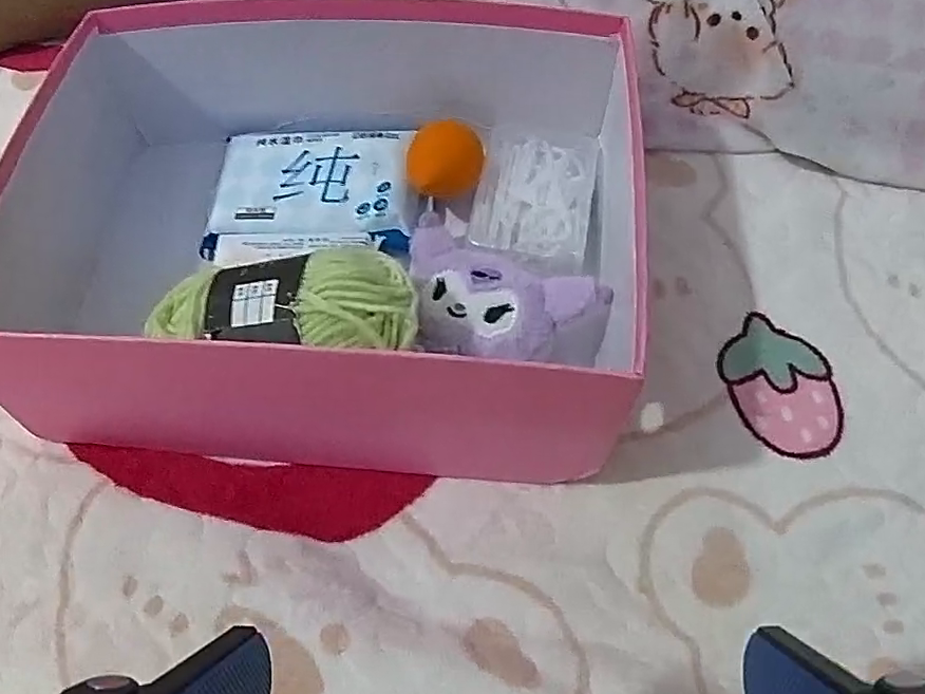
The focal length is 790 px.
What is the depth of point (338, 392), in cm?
28.8
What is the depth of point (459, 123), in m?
0.383
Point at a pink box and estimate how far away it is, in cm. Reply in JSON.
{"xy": [88, 217], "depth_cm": 37.8}
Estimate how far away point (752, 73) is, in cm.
39.3
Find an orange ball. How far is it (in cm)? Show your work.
Location: (446, 155)
Edge pixels: (408, 151), (484, 166)
Size in pixels = √((484 - 408)² + (166 - 151)²) = 77 px
Real size ≈ 3.9 cm
Depth = focal length · real size / size in pixels = 790 · 3.9 / 77 = 40.0 cm
